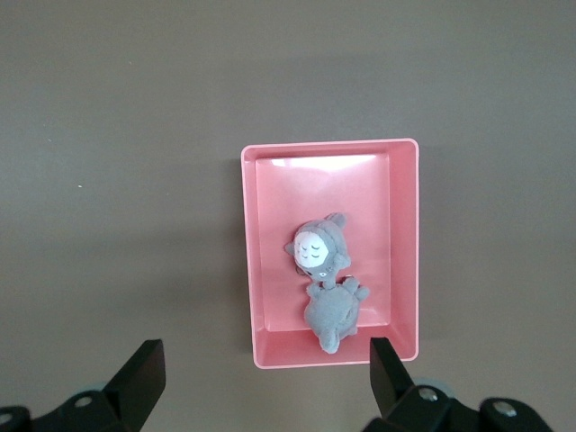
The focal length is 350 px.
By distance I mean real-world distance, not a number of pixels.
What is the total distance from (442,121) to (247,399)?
0.58 meters

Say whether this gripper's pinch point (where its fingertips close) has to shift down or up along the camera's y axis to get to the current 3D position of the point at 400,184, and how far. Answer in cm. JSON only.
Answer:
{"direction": "up", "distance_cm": 11.1}

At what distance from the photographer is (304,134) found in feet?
1.85

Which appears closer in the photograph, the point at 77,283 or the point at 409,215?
the point at 409,215

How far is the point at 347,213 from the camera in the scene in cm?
58.1

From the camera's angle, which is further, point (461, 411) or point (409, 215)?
point (409, 215)

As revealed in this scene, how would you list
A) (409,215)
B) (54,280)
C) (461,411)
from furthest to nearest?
(54,280) → (409,215) → (461,411)

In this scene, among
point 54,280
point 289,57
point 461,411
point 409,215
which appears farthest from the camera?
point 54,280

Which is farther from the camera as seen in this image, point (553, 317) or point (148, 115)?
point (553, 317)

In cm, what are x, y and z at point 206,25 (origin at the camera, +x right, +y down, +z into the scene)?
(-13.0, -30.0, 54.0)

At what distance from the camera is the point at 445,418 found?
0.313 ft

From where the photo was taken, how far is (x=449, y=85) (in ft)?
1.82

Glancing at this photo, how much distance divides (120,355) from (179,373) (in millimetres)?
108

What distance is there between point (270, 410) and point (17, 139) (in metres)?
0.63

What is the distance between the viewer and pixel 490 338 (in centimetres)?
61.1

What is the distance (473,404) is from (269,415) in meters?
0.37

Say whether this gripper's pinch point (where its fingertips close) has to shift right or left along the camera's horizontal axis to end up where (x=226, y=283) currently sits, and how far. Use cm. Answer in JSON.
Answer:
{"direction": "left", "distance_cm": 9.7}

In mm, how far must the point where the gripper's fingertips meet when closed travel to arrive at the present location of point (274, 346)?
421

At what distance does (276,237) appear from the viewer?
0.58 meters

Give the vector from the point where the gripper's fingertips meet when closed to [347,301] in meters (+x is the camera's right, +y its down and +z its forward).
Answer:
(0.101, 0.072, 0.379)

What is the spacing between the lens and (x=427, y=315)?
23.78 inches

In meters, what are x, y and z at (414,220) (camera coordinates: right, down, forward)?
(0.177, 0.004, 0.494)

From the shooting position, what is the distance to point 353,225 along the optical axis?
22.97 inches

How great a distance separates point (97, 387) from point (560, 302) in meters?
0.83

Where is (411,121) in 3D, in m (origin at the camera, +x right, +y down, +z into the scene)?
(0.197, -0.156, 0.562)

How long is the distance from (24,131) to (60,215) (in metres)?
0.14

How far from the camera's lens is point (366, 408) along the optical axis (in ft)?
2.05
